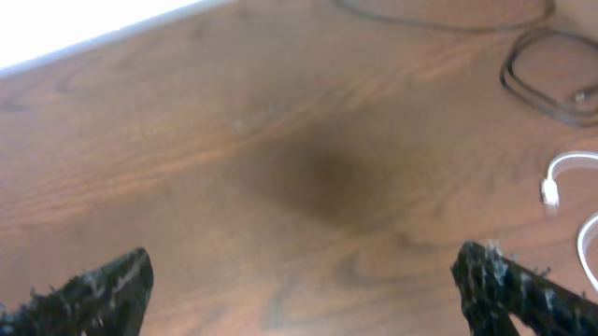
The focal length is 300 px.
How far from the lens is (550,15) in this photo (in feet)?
1.53

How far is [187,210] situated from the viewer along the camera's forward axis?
1.273 ft

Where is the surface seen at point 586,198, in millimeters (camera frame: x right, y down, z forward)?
(331, 36, 343)

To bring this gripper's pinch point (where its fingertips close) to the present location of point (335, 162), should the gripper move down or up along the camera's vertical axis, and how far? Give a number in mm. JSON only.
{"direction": "up", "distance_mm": 40}

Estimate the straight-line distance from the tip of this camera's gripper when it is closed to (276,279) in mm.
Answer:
263

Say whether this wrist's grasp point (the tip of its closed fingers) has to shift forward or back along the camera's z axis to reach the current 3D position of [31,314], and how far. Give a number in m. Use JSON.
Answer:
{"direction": "back", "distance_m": 0.036}

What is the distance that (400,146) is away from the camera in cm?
39.6

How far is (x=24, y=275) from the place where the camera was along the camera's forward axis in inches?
14.64

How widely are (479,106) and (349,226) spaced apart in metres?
0.25

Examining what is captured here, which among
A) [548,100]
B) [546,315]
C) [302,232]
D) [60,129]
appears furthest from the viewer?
[60,129]

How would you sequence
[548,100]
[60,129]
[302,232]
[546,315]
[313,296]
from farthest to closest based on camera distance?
[60,129] > [548,100] > [302,232] > [313,296] > [546,315]

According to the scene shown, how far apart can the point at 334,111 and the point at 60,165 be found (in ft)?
1.33

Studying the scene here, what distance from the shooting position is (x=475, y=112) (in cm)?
40.6

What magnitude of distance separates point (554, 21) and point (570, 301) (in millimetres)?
581

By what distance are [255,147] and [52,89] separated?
0.39 metres

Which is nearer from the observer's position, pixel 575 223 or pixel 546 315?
pixel 546 315

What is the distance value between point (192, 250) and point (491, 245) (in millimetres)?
342

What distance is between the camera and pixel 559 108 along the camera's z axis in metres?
0.40

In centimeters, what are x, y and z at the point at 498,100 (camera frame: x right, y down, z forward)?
(27.6, -9.0, 41.0)

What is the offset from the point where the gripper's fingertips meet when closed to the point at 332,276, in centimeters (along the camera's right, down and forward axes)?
(4.0, 8.7, 24.0)

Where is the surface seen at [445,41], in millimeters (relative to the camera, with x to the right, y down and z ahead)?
(231, -194, 467)

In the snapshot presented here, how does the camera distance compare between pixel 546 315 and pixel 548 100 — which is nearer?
pixel 546 315

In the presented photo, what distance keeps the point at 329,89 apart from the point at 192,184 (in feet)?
0.78

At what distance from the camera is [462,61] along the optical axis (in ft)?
1.46

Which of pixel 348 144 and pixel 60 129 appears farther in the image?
pixel 60 129

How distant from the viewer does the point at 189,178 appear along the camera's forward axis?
407mm

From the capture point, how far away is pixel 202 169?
412 mm
